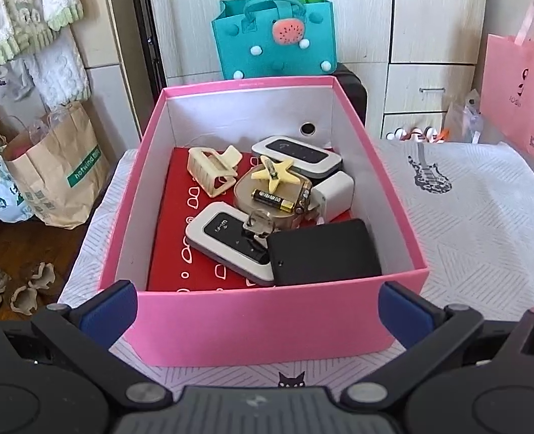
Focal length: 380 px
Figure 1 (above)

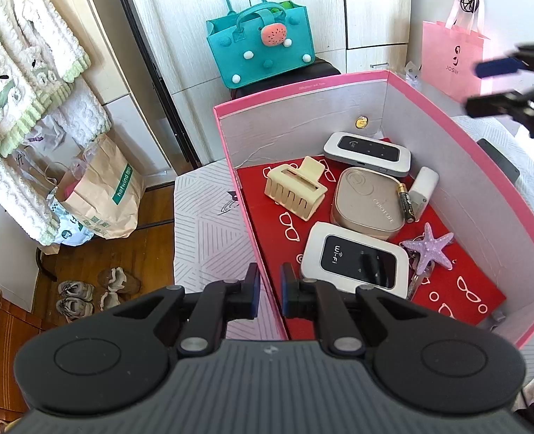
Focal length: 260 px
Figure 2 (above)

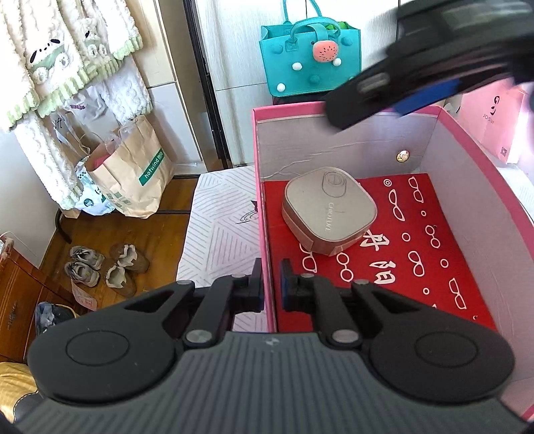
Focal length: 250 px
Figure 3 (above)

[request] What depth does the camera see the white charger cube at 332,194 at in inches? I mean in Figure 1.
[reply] 14.5
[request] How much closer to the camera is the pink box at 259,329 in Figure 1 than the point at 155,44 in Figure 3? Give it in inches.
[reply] 19.8
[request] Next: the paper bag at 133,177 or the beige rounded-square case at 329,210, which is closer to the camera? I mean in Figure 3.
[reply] beige rounded-square case
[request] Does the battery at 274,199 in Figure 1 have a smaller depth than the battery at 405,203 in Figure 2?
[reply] Nope.
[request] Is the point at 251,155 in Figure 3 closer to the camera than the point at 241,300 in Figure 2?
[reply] Nope.
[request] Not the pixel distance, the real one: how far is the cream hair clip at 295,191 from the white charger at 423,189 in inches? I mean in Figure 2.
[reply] 5.0
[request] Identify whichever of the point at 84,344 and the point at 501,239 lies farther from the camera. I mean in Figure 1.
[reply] point at 501,239
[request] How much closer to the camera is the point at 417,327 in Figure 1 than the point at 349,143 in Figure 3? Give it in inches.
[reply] 5.6
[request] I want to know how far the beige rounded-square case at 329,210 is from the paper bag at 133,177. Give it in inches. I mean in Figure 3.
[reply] 33.4
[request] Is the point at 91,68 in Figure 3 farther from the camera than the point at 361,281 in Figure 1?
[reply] Yep.
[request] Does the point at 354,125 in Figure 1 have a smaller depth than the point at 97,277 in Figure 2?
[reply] Yep.
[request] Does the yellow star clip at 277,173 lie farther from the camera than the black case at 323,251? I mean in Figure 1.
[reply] Yep.
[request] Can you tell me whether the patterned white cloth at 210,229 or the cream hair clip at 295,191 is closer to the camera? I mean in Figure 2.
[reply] cream hair clip
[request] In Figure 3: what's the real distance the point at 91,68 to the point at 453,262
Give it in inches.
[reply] 36.0
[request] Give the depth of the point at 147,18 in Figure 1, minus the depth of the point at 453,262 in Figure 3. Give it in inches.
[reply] 28.7
